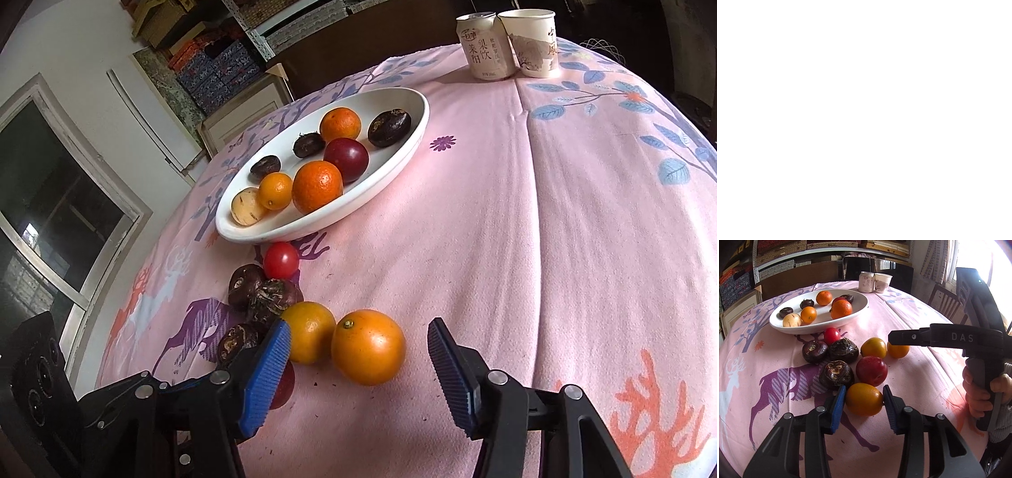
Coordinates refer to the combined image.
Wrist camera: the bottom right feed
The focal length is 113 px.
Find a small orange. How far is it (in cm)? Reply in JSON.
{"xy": [863, 399], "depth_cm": 10.1}
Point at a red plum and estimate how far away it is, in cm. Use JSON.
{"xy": [871, 371], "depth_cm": 12.3}
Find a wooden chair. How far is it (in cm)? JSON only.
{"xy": [945, 302], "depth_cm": 61.1}
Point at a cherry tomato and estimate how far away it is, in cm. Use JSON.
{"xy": [832, 335], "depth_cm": 17.3}
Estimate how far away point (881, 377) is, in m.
0.128
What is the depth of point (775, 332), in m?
0.200
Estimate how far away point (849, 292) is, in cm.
30.9
